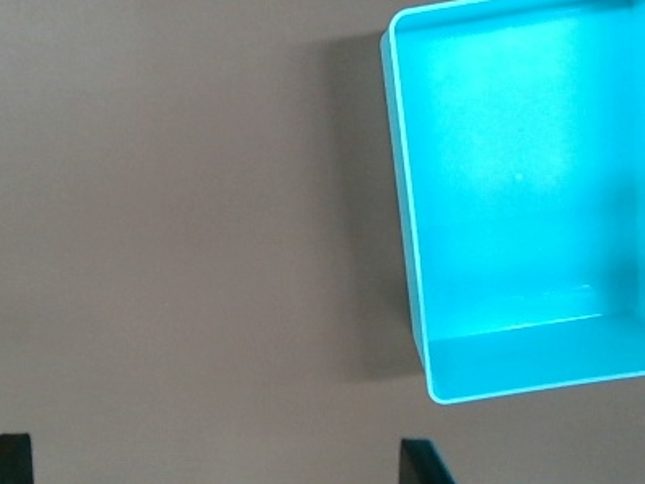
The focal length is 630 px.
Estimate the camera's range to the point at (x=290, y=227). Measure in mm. I'd say 588 millimetres.
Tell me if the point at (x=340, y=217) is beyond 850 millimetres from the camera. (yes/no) No
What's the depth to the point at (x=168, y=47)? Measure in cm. 53.7 centimetres, roughly.
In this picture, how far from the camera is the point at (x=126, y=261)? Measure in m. 0.582 metres or so.
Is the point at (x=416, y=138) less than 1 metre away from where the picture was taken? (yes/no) Yes
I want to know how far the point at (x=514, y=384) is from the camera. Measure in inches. Depth: 21.4 inches.
